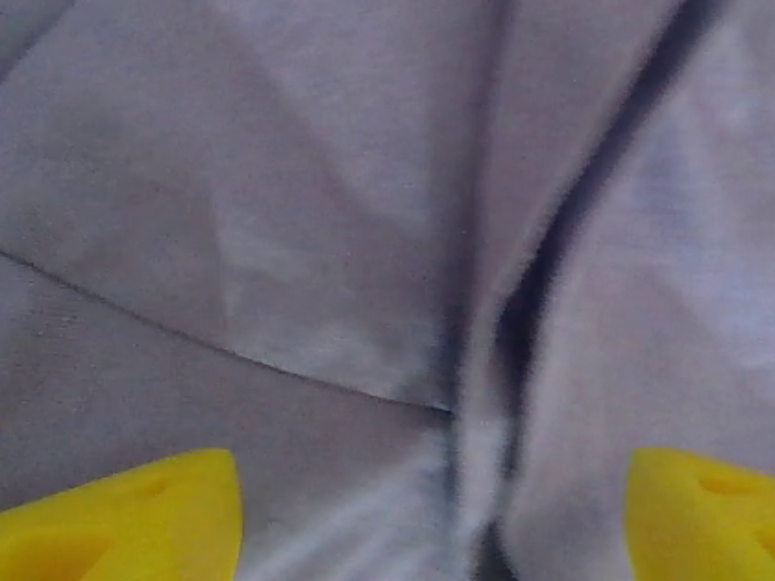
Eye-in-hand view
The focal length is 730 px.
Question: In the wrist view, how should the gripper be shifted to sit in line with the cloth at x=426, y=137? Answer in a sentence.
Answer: The end effector points straight at the cloth at x=426, y=137 after shifting 0.001 metres left and 0.031 metres up.

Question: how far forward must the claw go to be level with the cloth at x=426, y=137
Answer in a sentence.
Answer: The approach-axis offset between the TCP and the cloth at x=426, y=137 is 0.046 metres.

